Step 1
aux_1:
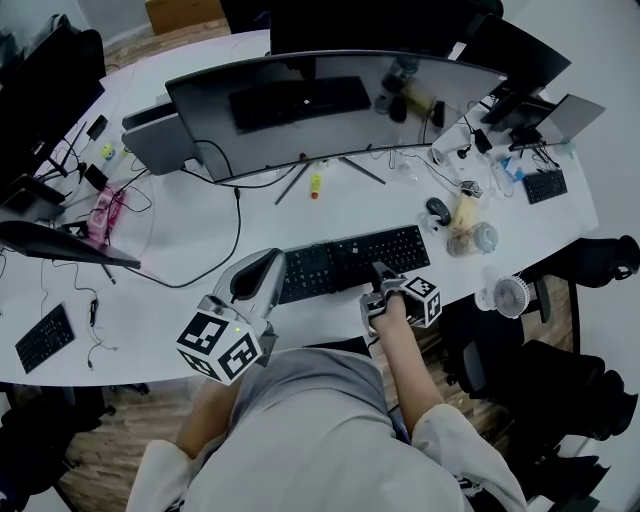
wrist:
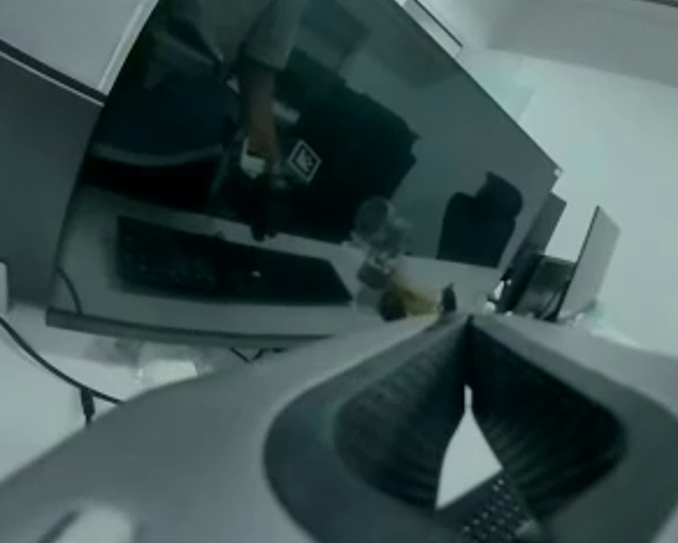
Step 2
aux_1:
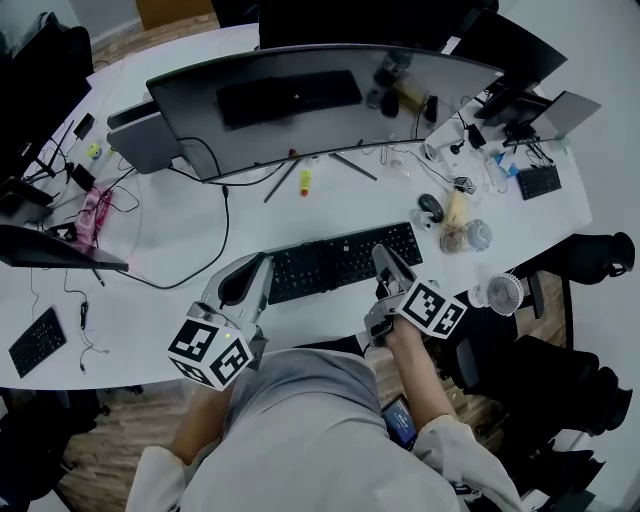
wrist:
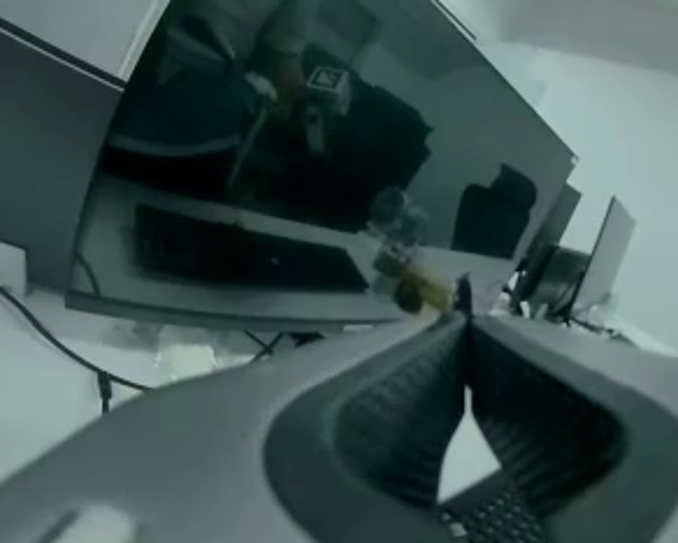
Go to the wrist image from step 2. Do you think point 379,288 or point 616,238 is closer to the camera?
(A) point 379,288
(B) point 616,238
(A)
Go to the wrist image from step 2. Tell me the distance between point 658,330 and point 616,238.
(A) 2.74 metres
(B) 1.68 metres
(B)
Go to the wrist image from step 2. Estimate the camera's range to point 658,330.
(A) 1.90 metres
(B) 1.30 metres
(A)
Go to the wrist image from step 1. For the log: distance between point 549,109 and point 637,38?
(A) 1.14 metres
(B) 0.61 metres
(A)
